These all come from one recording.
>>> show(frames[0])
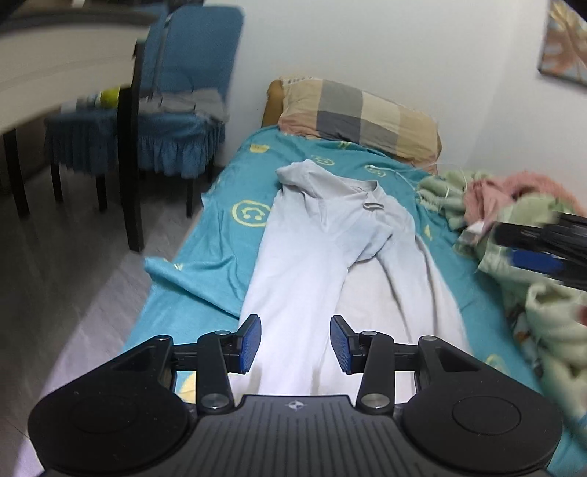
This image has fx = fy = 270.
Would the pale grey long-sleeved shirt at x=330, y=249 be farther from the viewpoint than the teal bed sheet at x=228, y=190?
No.

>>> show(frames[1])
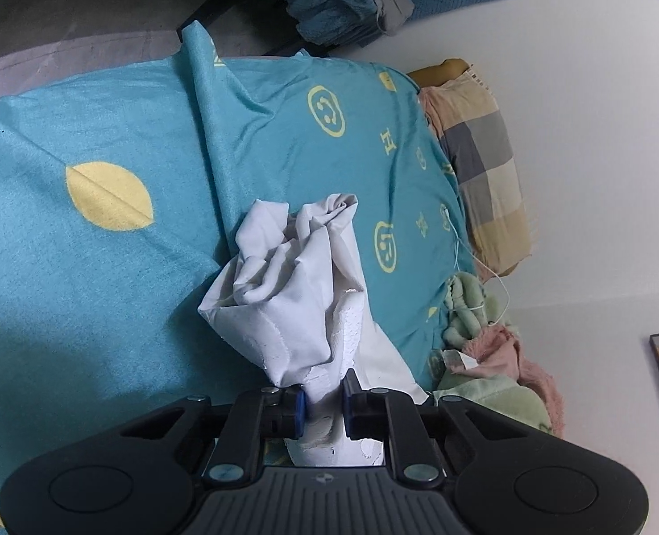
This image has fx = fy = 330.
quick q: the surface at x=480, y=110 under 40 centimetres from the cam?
No.

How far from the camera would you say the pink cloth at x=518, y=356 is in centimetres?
65.0 centimetres.

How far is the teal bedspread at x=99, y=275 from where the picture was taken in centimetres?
14.5 centimetres.

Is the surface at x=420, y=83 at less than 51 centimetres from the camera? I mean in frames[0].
No.

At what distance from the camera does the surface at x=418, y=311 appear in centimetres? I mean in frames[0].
33.0 centimetres.

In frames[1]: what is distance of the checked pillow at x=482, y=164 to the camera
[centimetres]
91.2 centimetres.

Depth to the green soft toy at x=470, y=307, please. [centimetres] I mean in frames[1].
78.9 centimetres.

